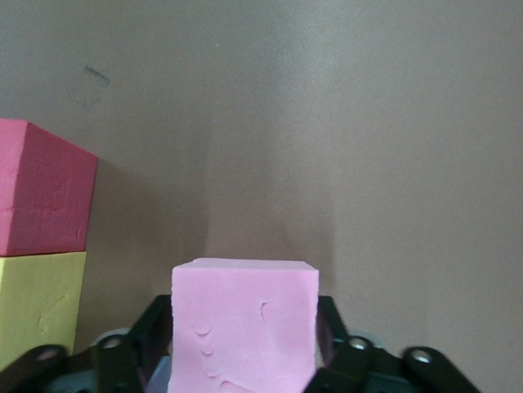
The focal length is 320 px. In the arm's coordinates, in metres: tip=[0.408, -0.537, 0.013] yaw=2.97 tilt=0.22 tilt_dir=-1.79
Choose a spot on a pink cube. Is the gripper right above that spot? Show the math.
Pink cube: at (244, 323)
Going straight down, the gripper lands at: (244, 319)
Gap right in the image ≈ 0.002 m
Gap up in the image ≈ 0.006 m
Image right, in the arm's axes = (cos(yaw), sin(yaw)) = (cos(2.97), sin(2.97)) = (-0.985, 0.171)
Image up, in the arm's axes = (-sin(yaw), cos(yaw)) = (-0.171, -0.985)
Move = gap right * image right + gap up * image up = 0.002 * (-0.985, 0.171) + 0.006 * (-0.171, -0.985) = (-0.003, -0.006) m
Goal = tip + move = (0.408, -0.537) + (-0.003, -0.006) = (0.405, -0.543) m
Distance to move = sqrt((-0.003)^2 + (-0.006)^2) = 0.007 m
Lined up (within 0.02 m)? 0.007 < 0.02, so yes
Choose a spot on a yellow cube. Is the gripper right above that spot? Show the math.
Yellow cube: at (39, 303)
Going straight down, the gripper lands at: (244, 319)
Gap right in the image ≈ -0.096 m
Gap up in the image ≈ 0.012 m
Image right, in the arm's axes = (cos(yaw), sin(yaw)) = (cos(2.97), sin(2.97)) = (-0.985, 0.171)
Image up, in the arm's axes = (-sin(yaw), cos(yaw)) = (-0.171, -0.985)
Move = gap right * image right + gap up * image up = -0.096 * (-0.985, 0.171) + 0.012 * (-0.171, -0.985) = (0.093, -0.028) m
Goal = tip + move = (0.408, -0.537) + (0.093, -0.028) = (0.501, -0.565) m
Distance to move = sqrt(0.093^2 + (-0.028)^2) = 0.097 m
Lined up (within 0.02 m)? 0.097 >= 0.02, so no
